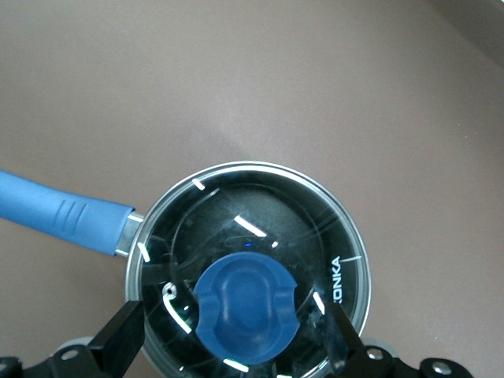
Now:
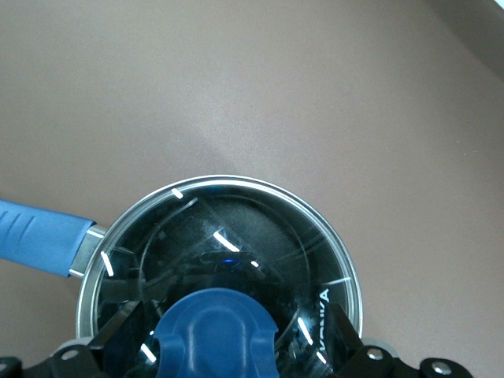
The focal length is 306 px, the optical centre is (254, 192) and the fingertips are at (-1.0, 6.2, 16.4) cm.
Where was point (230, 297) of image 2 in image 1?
[255, 259]
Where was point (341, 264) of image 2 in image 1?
[352, 242]
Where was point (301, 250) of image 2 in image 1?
[314, 230]
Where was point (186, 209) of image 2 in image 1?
[208, 198]
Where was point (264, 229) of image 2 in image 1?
[281, 213]
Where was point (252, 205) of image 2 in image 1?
[268, 192]
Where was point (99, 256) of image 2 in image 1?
[140, 238]
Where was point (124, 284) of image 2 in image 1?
[159, 268]
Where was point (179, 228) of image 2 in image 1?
[204, 215]
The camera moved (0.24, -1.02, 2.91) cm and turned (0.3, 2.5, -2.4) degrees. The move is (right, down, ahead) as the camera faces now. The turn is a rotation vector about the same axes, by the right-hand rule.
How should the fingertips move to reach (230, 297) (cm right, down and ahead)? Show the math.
In image 1: (255, 259)
Lens distortion: small
Corrected for the turn = (255, 259) rotated by (-0.3, -2.5, 2.4) degrees = (239, 260)
Shift in y = 260 - 297 = -37 px
Pixels from centre = 260 - 192 = 68 px
Depth = (focal length · move down - pixels from centre · move ahead) / shift = (306 · (-1.02) - 68 · 2.91) / (-37) = (-312.12 - 197.88) / (-37) = -510 / (-37) = 13.8 cm
Right of the camera = (x - centre x) · depth / focal length = (230 - 254) · 13.8 / 306 = -1.1 cm
Down from the camera = (y - centre y) · depth / focal length = (297 - 192) · 13.8 / 306 = 4.7 cm
From the fingertips = (right, down, depth) - fingertips = (-1.1, 4.7, 13.8) - (-1.0, 6.2, 16.4) = (-0.1, -1.5, -2.6) cm
Between the fingers? maybe
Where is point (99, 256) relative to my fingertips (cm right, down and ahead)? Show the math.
In image 1: (140, 238)
Lens distortion: small
Corrected for the turn = (140, 238) rotated by (-0.3, -2.5, 2.4) degrees = (123, 235)
Shift in x = 123 - 99 = 24 px
Pixels from centre = 123 - 254 = -131 px
Depth = (focal length · move right - pixels from centre · move ahead) / shift = (306 · 0.24 - (-131) · 2.91) / 24 = (73.44 - (-381.21)) / 24 = 454.65 / 24 = 18.9 cm
Right of the camera = (x - centre x) · depth / focal length = (99 - 254) · 18.9 / 306 = -9.6 cm
Down from the camera = (y - centre y) · depth / focal length = (256 - 192) · 18.9 / 306 = 4.0 cm
From the fingertips = (right, down, depth) - fingertips = (-9.6, 4.0, 18.9) - (-1.0, 6.2, 16.4) = (-8.6, -2.2, 2.5) cm
Between the fingers? no
